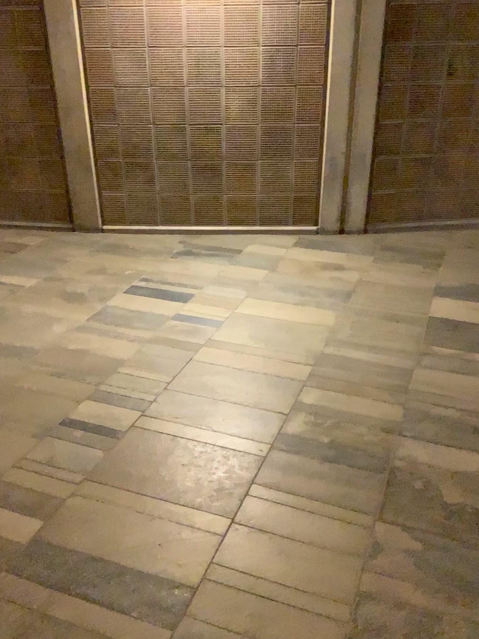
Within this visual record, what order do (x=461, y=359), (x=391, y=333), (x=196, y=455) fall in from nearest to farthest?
(x=196, y=455)
(x=461, y=359)
(x=391, y=333)

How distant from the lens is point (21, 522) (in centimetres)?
211

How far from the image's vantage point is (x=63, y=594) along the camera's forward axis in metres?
1.85

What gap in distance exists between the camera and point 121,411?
2.71m

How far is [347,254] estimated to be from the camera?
14.5 feet

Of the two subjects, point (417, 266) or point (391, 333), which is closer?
point (391, 333)

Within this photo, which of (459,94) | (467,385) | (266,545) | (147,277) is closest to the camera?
(266,545)

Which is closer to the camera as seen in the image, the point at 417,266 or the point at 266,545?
the point at 266,545

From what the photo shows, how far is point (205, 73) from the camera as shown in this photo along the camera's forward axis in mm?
4321

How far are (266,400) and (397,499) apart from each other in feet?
2.55

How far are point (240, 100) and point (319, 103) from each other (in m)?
0.56

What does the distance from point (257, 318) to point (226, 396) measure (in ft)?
2.65

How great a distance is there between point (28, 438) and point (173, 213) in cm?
265

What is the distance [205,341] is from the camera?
327 centimetres

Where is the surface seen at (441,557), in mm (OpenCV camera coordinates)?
(639, 753, 1962)

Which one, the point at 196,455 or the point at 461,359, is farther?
the point at 461,359

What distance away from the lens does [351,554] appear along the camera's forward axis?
198cm

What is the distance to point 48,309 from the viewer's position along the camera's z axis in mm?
3634

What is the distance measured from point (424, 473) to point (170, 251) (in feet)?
8.75

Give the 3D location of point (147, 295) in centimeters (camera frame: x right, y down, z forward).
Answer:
(-57, -15, 381)

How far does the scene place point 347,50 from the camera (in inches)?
166

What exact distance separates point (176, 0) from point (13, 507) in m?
3.42

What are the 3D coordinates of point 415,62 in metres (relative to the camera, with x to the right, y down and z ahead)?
(1.22, -1.78, 4.31)
